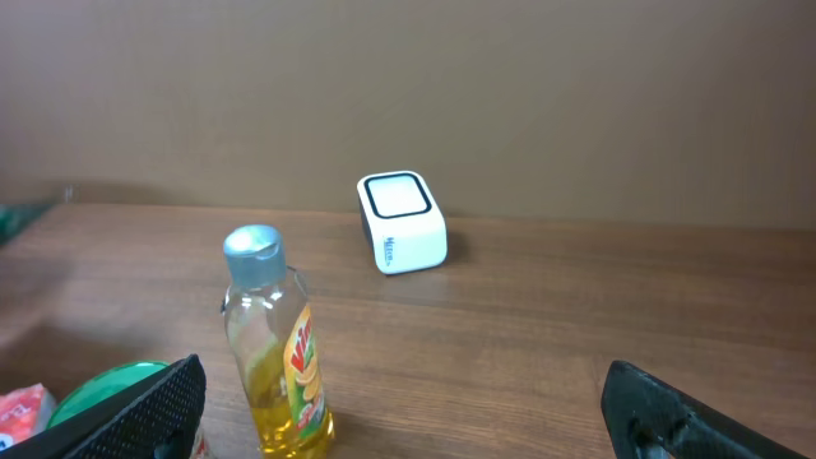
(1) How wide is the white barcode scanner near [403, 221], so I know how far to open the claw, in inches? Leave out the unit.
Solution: 3.6
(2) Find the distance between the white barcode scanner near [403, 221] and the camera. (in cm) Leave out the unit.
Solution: 48.3
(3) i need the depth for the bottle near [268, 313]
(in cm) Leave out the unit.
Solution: 22.6
